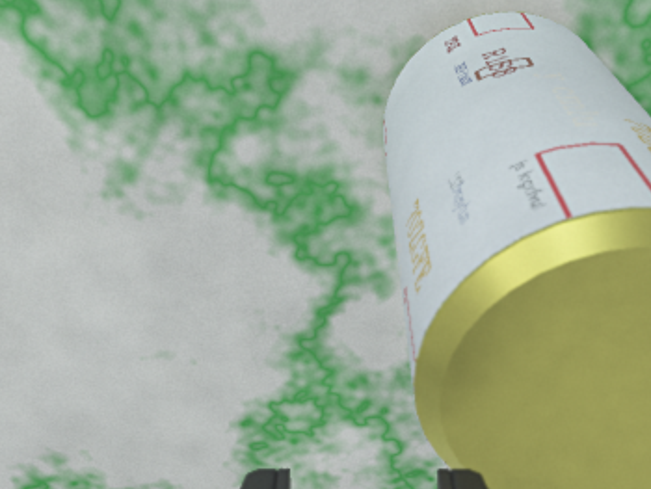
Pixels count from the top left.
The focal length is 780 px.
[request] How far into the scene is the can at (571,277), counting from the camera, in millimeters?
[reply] 117 mm
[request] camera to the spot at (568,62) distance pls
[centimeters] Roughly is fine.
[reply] 18 cm
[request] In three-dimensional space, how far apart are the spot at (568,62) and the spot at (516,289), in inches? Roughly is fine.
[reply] 3 in
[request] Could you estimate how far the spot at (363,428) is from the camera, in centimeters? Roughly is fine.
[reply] 30 cm
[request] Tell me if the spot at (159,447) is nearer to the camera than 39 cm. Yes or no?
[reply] yes
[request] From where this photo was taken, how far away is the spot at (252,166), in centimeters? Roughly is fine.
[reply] 24 cm
